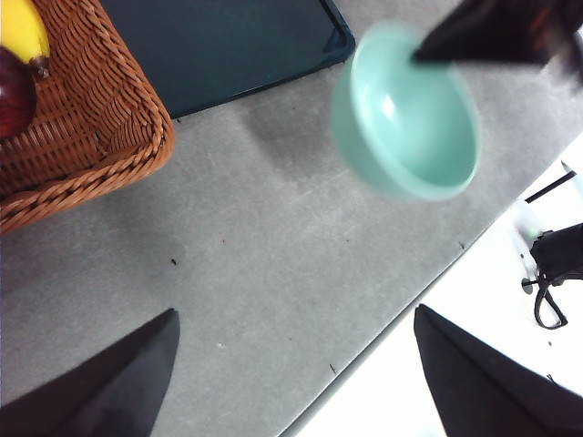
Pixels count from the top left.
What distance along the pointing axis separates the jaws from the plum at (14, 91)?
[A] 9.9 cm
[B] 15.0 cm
[B] 15.0 cm
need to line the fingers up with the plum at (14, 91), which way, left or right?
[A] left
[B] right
[A] left
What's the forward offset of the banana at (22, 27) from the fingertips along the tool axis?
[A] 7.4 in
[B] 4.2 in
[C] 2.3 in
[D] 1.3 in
[A] 7.4 in
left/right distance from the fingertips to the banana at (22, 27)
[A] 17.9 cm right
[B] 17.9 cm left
[B] 17.9 cm left
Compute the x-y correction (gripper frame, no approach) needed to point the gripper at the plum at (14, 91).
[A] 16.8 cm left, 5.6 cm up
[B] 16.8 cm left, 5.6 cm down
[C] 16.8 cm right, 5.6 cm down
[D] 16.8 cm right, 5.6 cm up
[A] 16.8 cm left, 5.6 cm up
